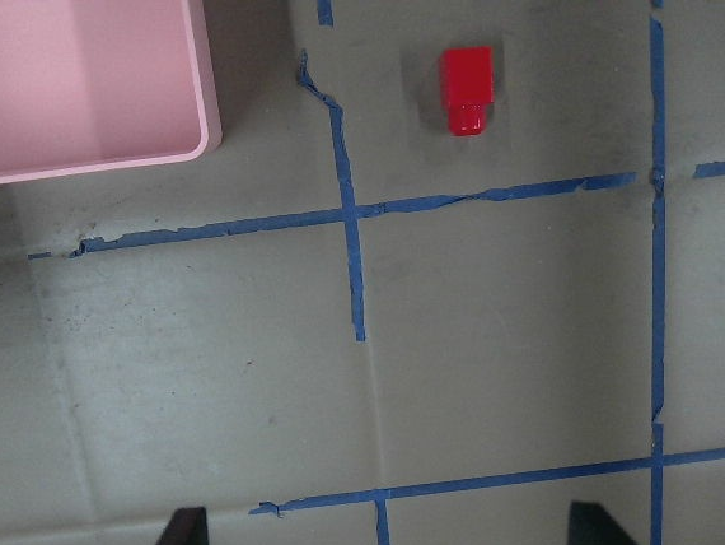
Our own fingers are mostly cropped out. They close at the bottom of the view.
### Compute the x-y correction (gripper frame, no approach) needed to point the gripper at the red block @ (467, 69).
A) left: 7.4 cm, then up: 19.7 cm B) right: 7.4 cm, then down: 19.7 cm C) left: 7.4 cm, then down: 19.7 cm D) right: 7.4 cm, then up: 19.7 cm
D)

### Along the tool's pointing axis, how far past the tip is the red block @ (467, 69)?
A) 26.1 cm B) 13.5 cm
A)

